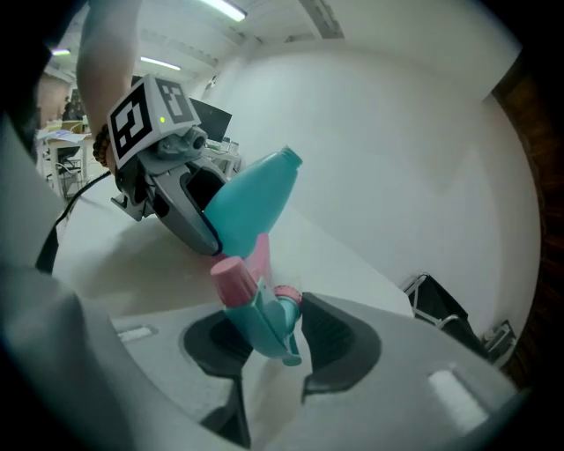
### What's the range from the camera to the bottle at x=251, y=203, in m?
0.120 meters

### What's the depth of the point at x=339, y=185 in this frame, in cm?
101.9 centimeters

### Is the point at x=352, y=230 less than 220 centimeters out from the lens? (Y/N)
Y

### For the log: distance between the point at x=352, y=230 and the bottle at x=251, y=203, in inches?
42.6 inches

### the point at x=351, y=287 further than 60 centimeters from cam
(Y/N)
N

